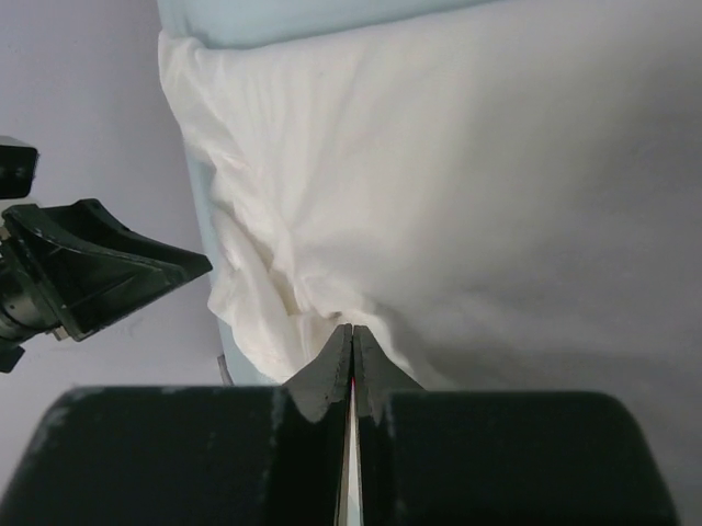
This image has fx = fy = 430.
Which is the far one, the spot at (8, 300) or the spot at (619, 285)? The spot at (8, 300)
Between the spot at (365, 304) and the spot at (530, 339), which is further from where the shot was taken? The spot at (365, 304)
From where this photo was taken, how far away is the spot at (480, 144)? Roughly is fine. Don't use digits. Nine centimetres
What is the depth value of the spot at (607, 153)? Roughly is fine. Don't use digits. Seven centimetres
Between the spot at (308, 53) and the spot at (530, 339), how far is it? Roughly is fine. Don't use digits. Eleven centimetres
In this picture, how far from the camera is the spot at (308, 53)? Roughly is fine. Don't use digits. Fourteen centimetres
